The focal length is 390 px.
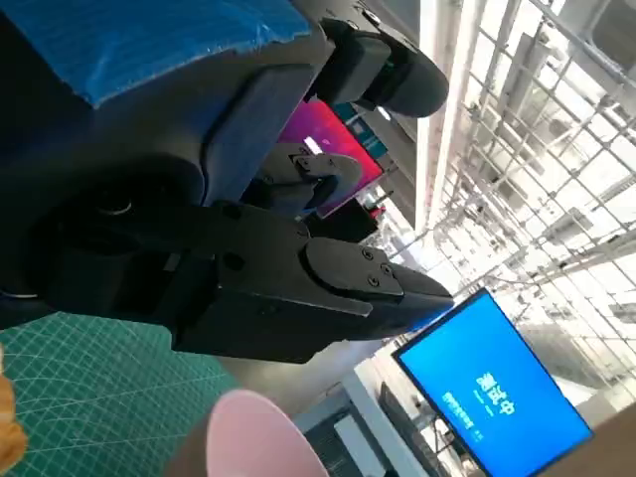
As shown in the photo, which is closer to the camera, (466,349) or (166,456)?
(166,456)

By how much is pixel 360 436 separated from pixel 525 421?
0.50m

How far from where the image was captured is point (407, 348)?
1.12 m

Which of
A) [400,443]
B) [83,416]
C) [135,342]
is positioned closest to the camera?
[83,416]

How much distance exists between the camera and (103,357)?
1.116 ft

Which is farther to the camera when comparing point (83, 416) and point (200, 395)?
point (200, 395)

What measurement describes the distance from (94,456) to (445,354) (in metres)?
1.01

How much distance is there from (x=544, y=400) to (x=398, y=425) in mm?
448

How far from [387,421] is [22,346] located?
94.3cm

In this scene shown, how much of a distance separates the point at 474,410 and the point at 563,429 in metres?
0.27

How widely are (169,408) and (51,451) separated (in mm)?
135

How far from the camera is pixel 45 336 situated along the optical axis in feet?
0.98

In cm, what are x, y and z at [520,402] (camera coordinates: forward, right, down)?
(113.6, 59.9, 47.6)

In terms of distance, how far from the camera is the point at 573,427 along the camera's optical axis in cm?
112.9

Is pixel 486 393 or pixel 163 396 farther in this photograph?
pixel 486 393

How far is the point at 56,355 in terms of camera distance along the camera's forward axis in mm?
296

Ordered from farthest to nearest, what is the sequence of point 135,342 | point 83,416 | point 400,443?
point 400,443 > point 135,342 > point 83,416

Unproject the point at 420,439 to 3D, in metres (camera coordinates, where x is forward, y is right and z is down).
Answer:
(1.166, 0.314, 0.599)

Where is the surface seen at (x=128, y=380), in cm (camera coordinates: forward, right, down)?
(35.0, -17.0, 12.6)

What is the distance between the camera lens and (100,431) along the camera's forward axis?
0.29m

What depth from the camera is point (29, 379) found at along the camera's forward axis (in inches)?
10.38

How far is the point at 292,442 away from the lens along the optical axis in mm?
365

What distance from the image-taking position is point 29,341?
0.28 meters
